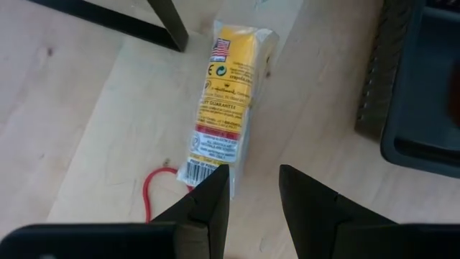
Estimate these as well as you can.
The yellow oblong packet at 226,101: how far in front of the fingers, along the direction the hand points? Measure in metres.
0.024 m or so.
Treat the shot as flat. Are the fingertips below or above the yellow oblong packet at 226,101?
In the shot, the fingertips are below the yellow oblong packet at 226,101.
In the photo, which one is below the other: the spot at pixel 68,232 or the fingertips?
The spot at pixel 68,232 appears below the fingertips in the photo.
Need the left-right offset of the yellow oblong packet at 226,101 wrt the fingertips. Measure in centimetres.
Should be 1.3 cm left.
